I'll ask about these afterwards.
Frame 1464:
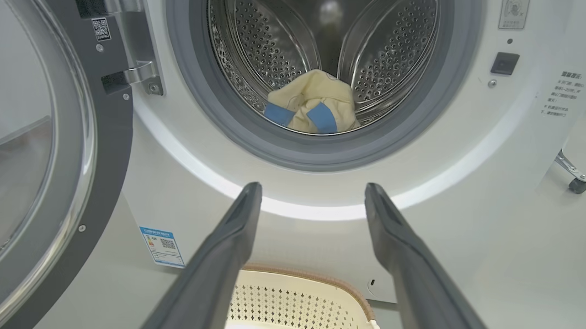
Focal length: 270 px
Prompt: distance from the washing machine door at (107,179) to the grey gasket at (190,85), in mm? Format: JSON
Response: {"value_mm": 142}

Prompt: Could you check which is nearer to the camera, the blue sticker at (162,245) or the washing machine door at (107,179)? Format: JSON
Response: {"value": "washing machine door"}

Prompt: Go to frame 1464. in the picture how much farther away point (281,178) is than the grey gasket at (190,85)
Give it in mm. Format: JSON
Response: {"value_mm": 68}

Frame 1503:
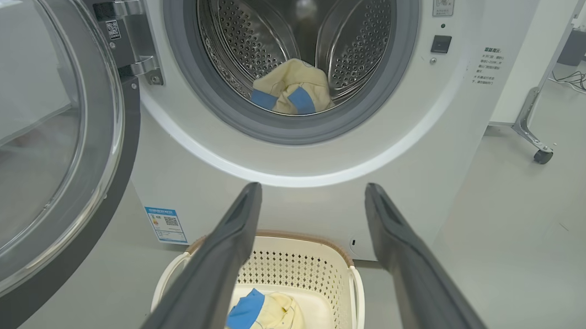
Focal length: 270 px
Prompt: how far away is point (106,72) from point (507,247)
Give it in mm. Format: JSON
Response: {"value_mm": 864}

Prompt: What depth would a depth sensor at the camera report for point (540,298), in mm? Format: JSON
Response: {"value_mm": 539}

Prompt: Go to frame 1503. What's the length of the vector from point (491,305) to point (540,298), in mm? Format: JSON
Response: {"value_mm": 122}

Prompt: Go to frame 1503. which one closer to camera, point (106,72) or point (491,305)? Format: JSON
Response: {"value": "point (106,72)"}

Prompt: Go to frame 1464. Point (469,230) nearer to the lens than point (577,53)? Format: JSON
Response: {"value": false}

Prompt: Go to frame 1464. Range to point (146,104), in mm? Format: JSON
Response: {"value_mm": 363}

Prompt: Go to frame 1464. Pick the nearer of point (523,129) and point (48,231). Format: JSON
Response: {"value": "point (48,231)"}

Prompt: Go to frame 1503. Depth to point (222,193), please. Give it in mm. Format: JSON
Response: {"value_mm": 513}

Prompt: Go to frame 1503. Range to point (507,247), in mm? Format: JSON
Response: {"value_mm": 646}

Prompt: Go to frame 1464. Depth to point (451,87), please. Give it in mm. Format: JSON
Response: {"value_mm": 285}

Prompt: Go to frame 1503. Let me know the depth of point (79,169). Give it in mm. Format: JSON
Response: {"value_mm": 287}

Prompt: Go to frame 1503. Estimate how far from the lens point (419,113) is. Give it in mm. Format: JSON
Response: {"value_mm": 391}

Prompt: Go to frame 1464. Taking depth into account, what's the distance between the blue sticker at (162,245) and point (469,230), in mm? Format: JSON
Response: {"value_mm": 522}

